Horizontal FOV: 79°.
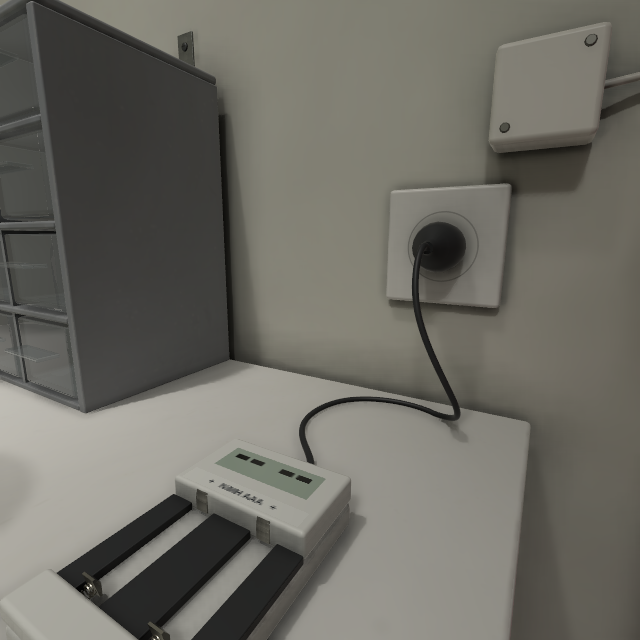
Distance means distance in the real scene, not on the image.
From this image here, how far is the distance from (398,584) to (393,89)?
30.7 centimetres

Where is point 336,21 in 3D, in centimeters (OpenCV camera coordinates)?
(1.3, -23.2, 30.0)

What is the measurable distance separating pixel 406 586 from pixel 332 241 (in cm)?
25.6

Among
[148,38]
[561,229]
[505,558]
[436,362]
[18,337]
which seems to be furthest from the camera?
[148,38]

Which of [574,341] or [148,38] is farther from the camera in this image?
[148,38]

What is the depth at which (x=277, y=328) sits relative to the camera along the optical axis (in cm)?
38.2

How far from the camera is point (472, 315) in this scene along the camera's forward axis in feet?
0.943

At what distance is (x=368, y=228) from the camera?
0.316 m

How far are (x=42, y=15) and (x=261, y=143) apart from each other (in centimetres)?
16.8

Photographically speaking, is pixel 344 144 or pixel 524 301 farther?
pixel 344 144

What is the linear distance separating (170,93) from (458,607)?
14.74 inches

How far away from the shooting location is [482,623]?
5.06 inches

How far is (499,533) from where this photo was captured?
16.8 cm

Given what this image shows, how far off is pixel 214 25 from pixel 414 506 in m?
0.426

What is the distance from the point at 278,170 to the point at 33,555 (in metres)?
0.311

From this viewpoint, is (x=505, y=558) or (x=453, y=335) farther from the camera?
(x=453, y=335)

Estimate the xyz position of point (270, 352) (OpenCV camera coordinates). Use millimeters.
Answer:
(-50, 33, 392)

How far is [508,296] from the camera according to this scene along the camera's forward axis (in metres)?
0.273

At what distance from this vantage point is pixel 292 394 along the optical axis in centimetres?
31.7

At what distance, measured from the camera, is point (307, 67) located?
318mm

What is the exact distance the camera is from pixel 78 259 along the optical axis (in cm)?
26.4

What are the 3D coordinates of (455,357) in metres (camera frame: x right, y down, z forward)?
(0.105, 0.029, 0.299)

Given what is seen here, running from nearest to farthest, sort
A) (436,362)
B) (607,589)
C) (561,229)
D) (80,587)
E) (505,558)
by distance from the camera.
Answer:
(80,587) → (505,558) → (436,362) → (561,229) → (607,589)
